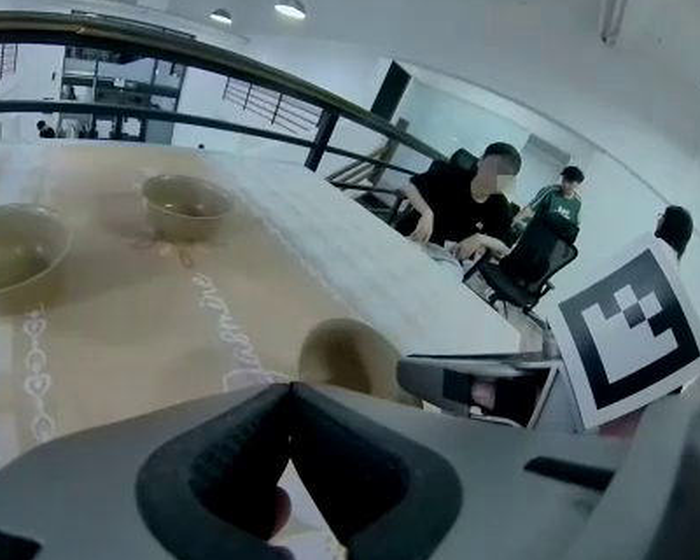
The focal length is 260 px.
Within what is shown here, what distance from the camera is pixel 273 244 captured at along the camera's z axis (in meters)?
0.391

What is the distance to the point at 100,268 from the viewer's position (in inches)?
7.29

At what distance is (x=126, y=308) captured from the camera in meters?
0.178

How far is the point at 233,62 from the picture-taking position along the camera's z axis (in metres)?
0.572

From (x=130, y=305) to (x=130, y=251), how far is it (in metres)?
0.081

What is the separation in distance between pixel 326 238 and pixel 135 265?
13.64 inches

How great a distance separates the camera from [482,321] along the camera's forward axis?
575 mm

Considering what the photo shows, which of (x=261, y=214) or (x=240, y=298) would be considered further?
(x=261, y=214)

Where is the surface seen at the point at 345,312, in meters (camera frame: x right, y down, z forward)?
(-0.005, 0.042, 0.349)

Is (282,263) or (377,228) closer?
(282,263)

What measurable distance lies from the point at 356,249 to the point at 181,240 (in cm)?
34.2

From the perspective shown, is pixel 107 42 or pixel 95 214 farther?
pixel 107 42

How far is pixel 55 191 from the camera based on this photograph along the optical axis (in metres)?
0.204

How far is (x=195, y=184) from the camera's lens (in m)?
0.302

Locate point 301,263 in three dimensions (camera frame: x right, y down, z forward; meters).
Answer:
(-0.071, -0.024, 0.389)

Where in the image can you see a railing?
(252, 93)

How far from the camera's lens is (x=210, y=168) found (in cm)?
51.7

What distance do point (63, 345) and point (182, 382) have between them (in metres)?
0.097
